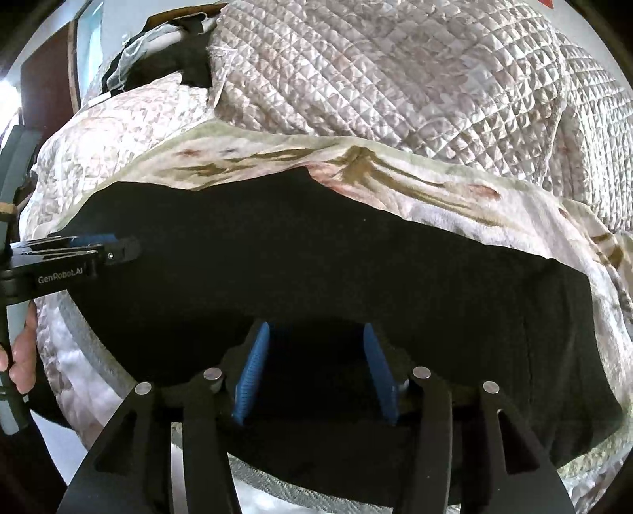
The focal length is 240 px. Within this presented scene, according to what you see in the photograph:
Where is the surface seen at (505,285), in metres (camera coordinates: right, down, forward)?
(0.134, 0.015, 0.132)

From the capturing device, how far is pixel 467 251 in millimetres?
166

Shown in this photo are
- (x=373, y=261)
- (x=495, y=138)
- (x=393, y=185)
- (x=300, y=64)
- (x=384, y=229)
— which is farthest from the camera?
(x=300, y=64)

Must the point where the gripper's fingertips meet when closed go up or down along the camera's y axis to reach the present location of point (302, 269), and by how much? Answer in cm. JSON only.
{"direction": "up", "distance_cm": 3.4}

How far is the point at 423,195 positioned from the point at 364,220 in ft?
0.412

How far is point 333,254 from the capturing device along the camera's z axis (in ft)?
0.539

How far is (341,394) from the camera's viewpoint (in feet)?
0.337

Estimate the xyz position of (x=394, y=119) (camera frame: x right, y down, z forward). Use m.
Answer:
(0.153, -0.282, 0.393)

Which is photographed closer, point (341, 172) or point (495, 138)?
point (341, 172)

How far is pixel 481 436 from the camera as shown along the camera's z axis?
4.5 cm

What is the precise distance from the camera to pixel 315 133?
0.465m

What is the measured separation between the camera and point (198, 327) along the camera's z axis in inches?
4.92

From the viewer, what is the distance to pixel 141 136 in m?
0.342

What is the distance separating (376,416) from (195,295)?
4.88 inches

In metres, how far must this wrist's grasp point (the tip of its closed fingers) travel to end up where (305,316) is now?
0.011

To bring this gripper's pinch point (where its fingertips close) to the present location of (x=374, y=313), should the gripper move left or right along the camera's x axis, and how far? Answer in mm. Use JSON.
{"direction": "right", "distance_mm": 32}

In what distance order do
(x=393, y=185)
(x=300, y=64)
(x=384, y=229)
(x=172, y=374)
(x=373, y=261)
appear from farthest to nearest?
1. (x=300, y=64)
2. (x=393, y=185)
3. (x=384, y=229)
4. (x=373, y=261)
5. (x=172, y=374)

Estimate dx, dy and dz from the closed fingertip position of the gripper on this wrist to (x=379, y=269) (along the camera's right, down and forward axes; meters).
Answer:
(0.040, -0.034, 0.025)

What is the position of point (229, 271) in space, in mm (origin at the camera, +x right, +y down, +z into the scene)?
(-56, 4, 153)

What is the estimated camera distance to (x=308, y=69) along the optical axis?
1.289 ft

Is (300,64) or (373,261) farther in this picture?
(300,64)

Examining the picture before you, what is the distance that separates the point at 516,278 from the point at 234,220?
0.229 meters

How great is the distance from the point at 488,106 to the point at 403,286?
1.372 ft

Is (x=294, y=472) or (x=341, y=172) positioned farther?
(x=341, y=172)

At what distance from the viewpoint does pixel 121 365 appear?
0.103 metres

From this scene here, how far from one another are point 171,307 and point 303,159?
0.880 feet

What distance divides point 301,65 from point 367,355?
552 millimetres
